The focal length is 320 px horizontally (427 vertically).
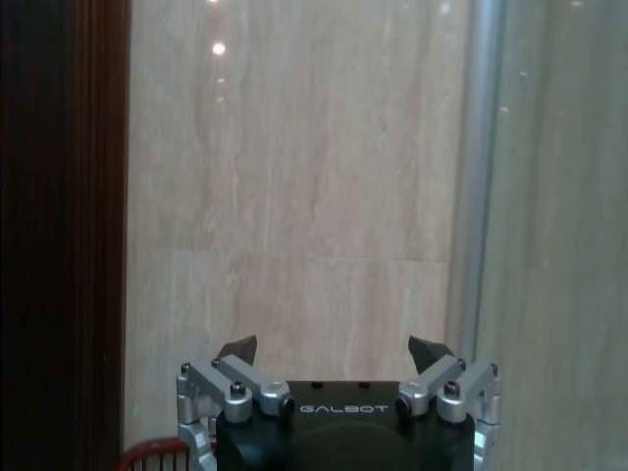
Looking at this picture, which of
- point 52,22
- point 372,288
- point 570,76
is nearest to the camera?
point 52,22

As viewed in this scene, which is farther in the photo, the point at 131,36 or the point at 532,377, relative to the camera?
the point at 532,377

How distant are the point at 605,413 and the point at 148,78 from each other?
3.237ft

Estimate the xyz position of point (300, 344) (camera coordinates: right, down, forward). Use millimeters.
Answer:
(-25, 123, 499)

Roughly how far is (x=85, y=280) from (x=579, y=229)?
0.838 meters

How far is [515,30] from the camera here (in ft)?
1.776

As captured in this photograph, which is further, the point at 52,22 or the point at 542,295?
the point at 542,295

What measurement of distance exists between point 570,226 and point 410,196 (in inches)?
13.88

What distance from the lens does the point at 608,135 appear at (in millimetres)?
632

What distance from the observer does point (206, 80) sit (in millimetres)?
437

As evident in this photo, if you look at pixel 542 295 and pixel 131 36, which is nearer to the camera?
pixel 131 36

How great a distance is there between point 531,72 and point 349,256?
0.416 m

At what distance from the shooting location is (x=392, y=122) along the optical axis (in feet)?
1.694

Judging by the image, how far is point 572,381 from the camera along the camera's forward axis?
642 millimetres

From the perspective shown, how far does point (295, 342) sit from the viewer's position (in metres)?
0.496

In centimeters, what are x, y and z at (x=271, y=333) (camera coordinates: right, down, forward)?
(-6.9, 10.6, 48.5)

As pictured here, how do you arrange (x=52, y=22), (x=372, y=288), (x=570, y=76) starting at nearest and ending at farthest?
(x=52, y=22) < (x=372, y=288) < (x=570, y=76)

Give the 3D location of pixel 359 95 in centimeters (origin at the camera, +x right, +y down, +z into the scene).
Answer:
(6.7, -16.9, 49.7)

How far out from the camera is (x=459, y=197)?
21.37 inches

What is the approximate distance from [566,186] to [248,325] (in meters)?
0.624

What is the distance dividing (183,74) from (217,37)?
0.195 feet

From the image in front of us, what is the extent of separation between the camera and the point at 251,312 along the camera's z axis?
1.555 feet

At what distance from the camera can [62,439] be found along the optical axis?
1.334 ft
